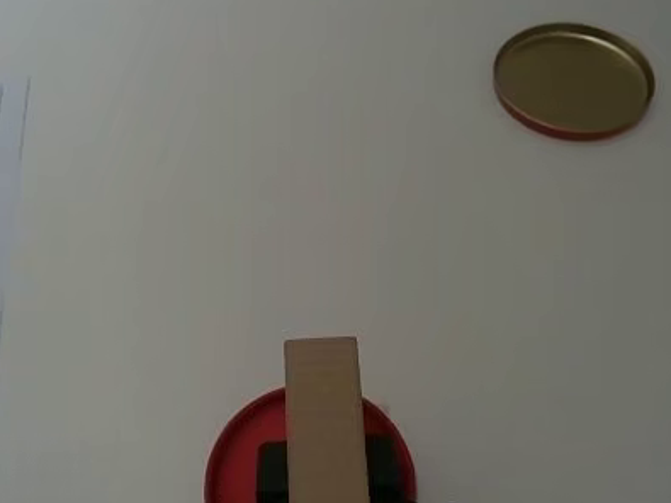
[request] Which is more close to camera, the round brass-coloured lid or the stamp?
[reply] the stamp
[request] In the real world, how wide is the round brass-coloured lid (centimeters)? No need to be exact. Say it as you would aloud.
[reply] seven centimetres
